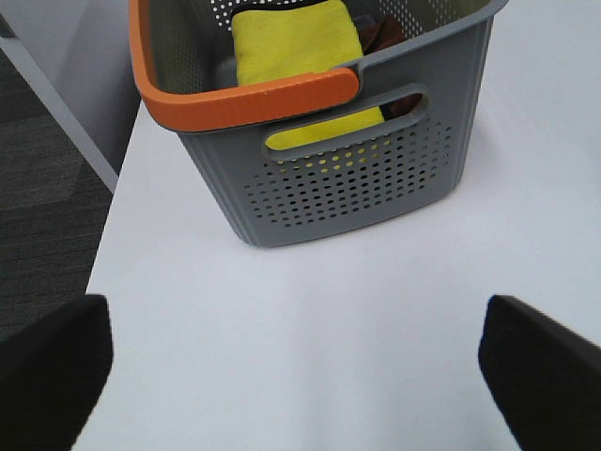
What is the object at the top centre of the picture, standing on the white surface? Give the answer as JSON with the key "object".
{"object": "basket"}
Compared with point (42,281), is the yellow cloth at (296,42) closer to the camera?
yes
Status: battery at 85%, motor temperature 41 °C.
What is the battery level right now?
The battery is at 85%.
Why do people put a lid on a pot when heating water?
A lid keeps the heat in, so the water boils sooner.
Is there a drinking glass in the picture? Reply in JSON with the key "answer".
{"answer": "no"}
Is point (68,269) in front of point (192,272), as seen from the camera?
no
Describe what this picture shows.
A grey plastic basket with an orange handle holds yellow and dark cloth-like items on a white surface, with dark gripper fingers at the lower left and right edges.
